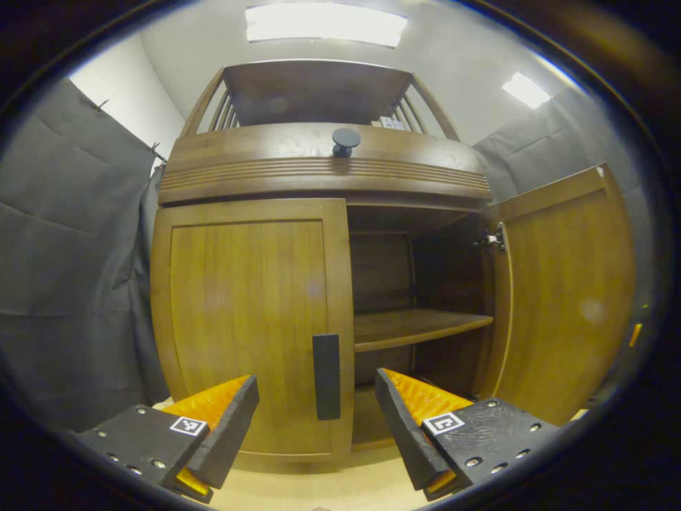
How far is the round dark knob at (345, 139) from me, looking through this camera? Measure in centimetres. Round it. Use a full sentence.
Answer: The z-distance from the camera to the round dark knob at (345, 139) is 29 centimetres.
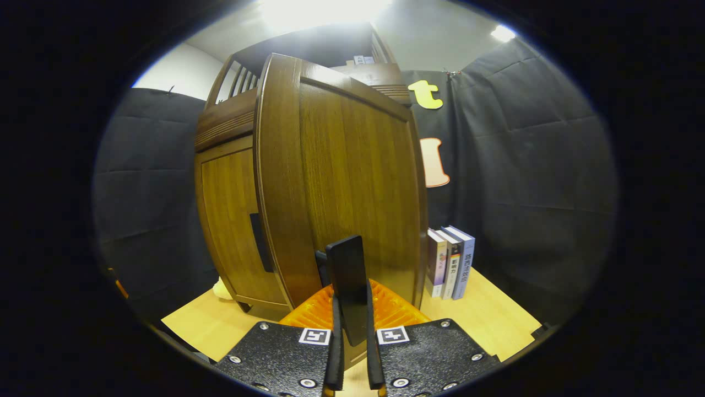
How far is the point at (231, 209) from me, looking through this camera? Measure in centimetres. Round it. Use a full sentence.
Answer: The z-distance from the camera to the point at (231, 209) is 34 centimetres.
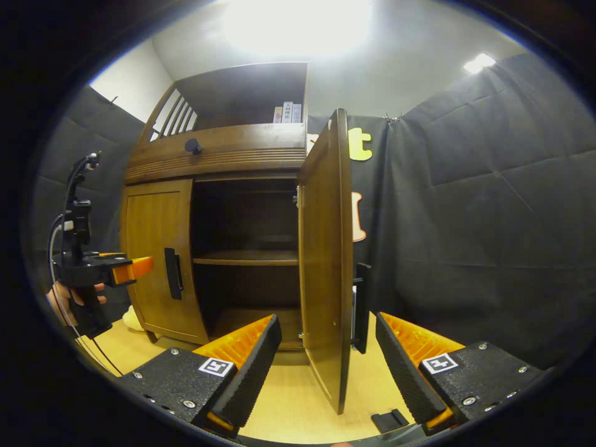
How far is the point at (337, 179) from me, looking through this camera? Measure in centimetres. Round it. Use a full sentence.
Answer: The z-distance from the camera to the point at (337, 179) is 18 centimetres.
